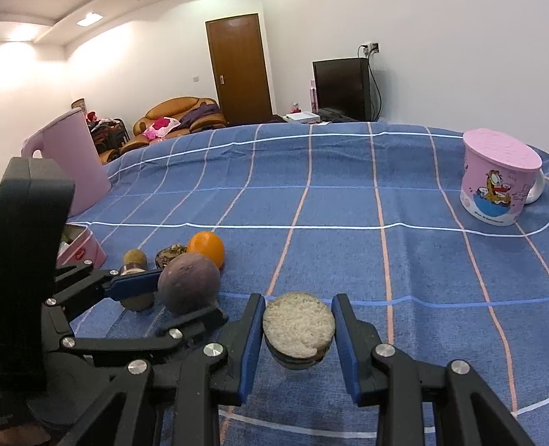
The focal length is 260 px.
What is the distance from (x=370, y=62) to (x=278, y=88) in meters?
2.719

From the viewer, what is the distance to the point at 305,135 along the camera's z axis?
14.30 inches

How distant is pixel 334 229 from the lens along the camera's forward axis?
0.810ft

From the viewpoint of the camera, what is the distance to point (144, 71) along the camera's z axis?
10.820ft

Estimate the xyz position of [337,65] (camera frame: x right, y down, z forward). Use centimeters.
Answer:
(41.0, -110.8, 150.0)

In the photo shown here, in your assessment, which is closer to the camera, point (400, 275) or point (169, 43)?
point (400, 275)

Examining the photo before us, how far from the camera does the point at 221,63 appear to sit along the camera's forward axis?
3.628m

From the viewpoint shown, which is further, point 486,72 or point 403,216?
point 486,72

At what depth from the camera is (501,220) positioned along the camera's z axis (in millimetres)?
199

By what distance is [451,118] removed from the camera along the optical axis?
0.896 meters

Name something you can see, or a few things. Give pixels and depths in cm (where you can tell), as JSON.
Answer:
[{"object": "pink bin", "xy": [72, 160]}, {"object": "pink cartoon-printed tub", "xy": [497, 181], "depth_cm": 18.2}, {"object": "halved fruit", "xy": [298, 325], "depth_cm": 10.4}]

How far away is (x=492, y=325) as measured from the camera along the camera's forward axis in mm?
121

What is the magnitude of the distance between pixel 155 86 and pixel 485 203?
4.574 m

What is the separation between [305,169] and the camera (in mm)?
355

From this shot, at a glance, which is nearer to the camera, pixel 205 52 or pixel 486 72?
pixel 486 72

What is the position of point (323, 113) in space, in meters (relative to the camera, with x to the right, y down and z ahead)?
(0.391, -0.927, 1.980)

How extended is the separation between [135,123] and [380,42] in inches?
153.95

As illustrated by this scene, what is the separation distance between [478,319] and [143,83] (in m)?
4.691
